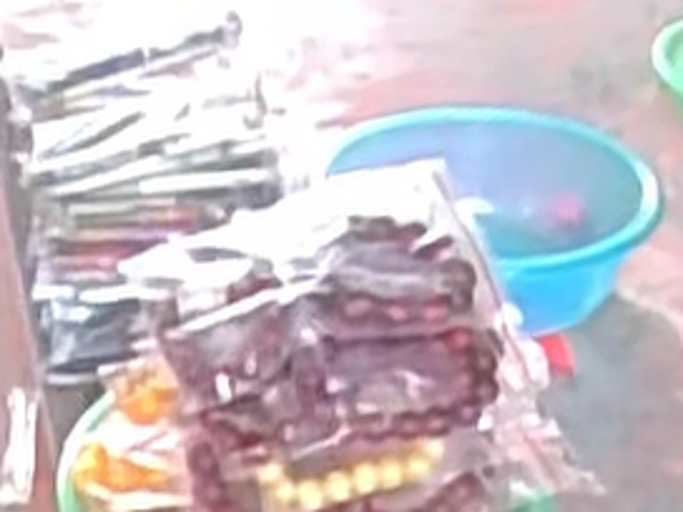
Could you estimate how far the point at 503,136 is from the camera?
3.947 feet

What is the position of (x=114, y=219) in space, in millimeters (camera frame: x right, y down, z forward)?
(-145, -23, 1137)

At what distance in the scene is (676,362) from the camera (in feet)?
3.506

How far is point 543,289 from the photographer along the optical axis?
1031 mm

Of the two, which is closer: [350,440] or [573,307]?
[350,440]

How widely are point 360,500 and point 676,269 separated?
1.436ft

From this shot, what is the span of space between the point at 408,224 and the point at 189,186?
32.5 centimetres

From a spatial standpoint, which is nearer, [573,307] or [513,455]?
[513,455]

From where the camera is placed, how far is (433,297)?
2.595 ft

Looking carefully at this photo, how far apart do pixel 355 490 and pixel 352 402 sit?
39 millimetres

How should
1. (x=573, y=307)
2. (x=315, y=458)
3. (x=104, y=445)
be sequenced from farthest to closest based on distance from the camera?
(x=573, y=307) > (x=104, y=445) > (x=315, y=458)

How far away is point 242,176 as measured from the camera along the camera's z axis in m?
1.127

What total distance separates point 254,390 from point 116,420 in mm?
109

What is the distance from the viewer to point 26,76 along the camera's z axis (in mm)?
1273

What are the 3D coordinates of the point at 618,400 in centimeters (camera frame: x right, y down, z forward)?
(16.8, 8.7, 105.2)

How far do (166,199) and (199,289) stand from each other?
32.8 centimetres

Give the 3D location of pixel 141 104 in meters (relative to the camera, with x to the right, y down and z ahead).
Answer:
(-0.132, -0.101, 1.179)

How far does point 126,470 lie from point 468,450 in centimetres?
16.4

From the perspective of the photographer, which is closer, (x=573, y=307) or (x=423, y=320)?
(x=423, y=320)

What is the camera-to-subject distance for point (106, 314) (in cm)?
103.0

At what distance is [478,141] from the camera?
1194mm

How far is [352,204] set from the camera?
0.846 metres

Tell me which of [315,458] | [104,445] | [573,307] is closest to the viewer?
[315,458]
